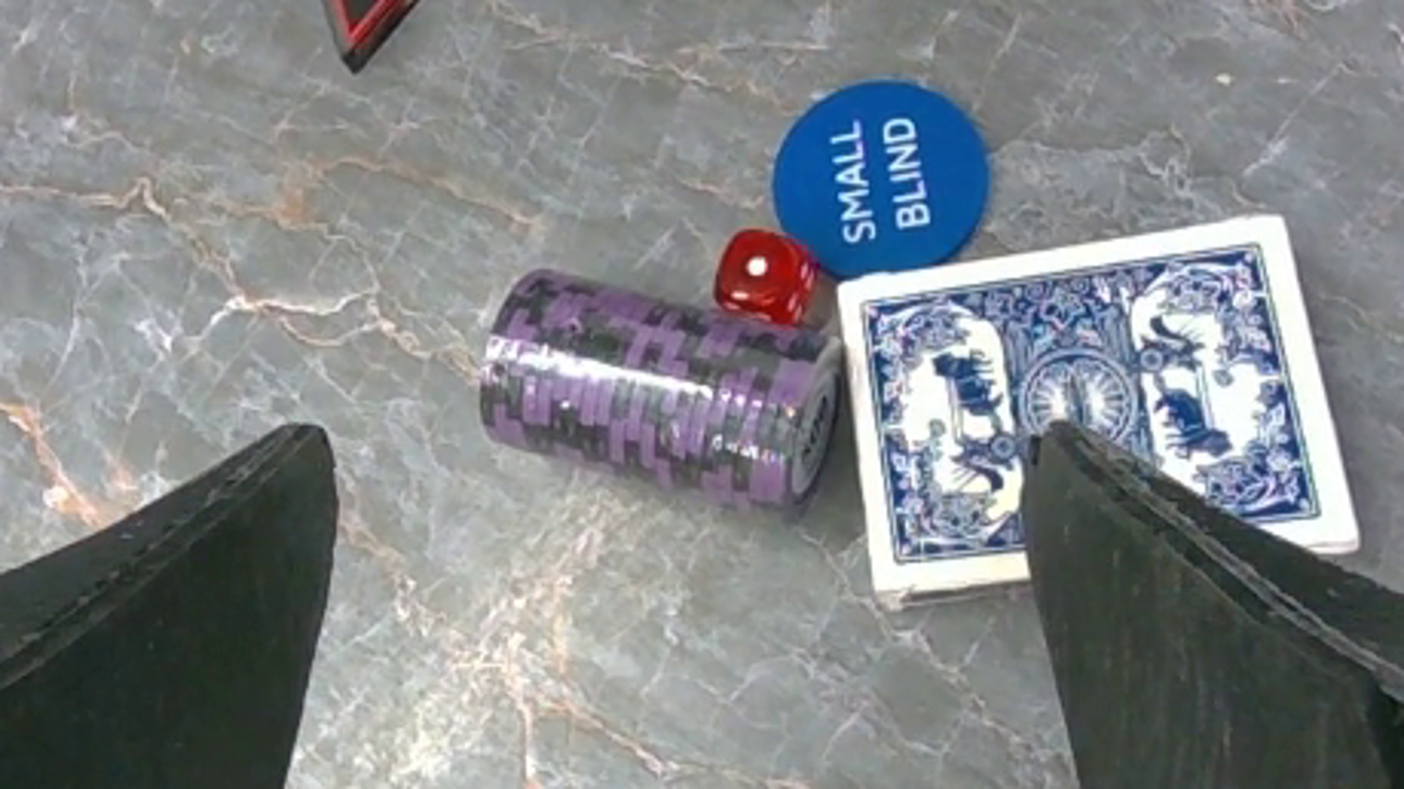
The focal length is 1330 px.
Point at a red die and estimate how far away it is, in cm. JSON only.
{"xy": [766, 270], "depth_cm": 28.5}
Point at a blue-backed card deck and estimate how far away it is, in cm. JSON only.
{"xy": [1133, 337], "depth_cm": 26.0}
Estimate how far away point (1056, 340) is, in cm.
26.4
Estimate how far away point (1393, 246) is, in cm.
27.2
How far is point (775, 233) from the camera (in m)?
0.288
